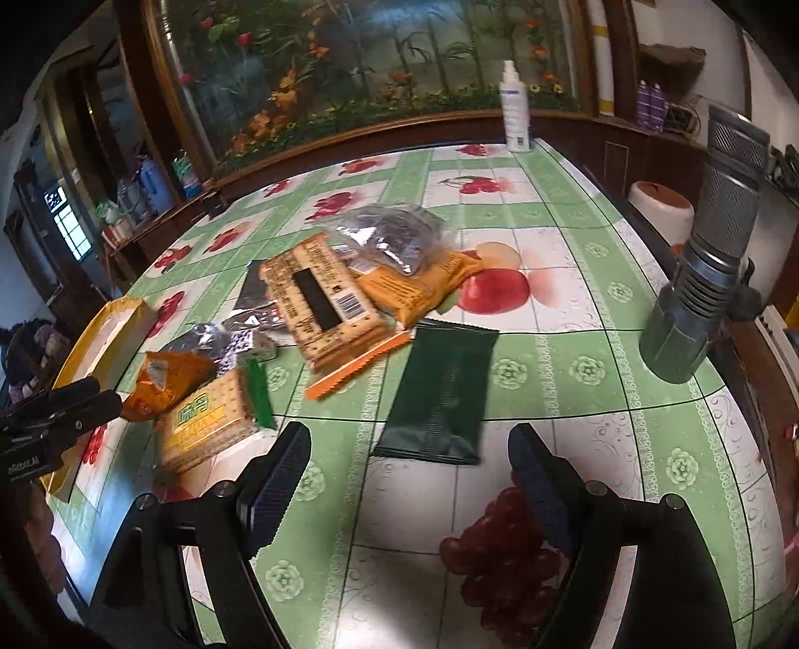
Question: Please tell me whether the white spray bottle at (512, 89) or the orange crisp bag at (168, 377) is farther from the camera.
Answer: the white spray bottle

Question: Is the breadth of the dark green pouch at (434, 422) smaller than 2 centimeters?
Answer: no

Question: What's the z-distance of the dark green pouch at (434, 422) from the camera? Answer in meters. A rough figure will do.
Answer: 0.15 meters

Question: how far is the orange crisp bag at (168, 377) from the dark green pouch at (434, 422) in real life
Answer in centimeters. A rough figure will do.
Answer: 18 centimeters

